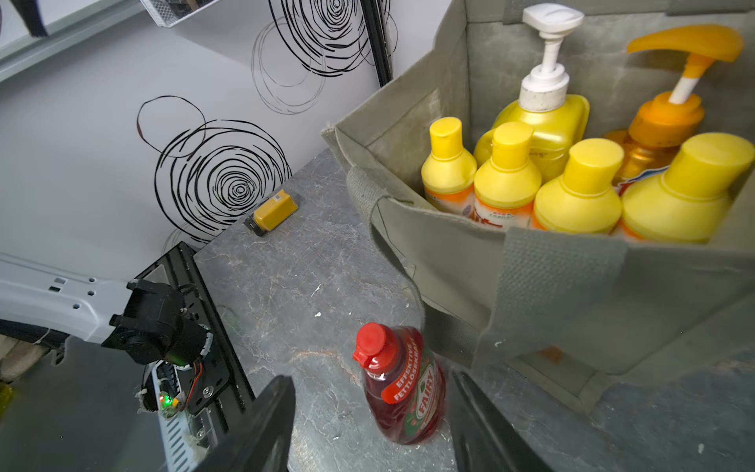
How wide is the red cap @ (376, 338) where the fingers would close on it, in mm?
That'd be about 30 millimeters.
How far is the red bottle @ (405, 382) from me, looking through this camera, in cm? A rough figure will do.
Maybe 19 centimeters.
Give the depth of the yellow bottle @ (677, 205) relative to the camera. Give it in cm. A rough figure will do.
17 centimeters or so.
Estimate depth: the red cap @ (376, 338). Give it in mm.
Around 174 millimeters.
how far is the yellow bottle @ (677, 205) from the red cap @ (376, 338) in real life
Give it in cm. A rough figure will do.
Estimated: 21 centimeters.
